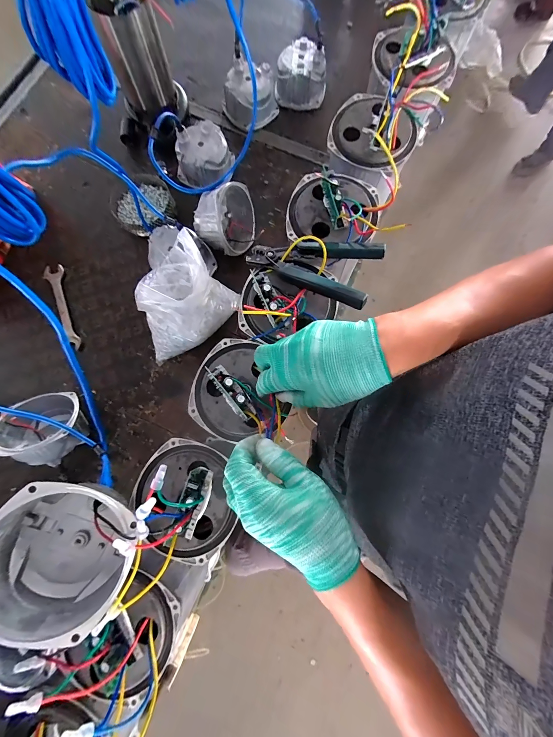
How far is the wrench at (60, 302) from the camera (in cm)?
62.9
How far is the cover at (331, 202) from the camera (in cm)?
39.1
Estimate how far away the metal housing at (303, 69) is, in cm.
69.1
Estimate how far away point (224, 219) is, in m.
0.551
